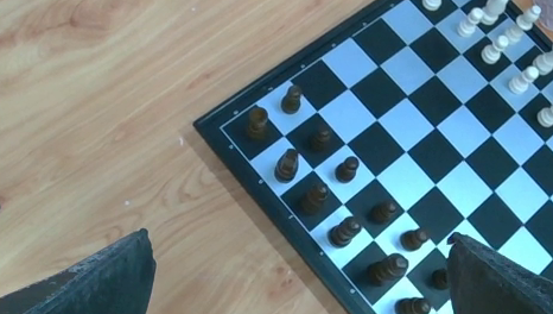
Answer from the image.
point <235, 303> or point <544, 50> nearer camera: point <235, 303>
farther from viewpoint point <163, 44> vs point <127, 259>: point <163, 44>
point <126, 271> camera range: 12.6 centimeters
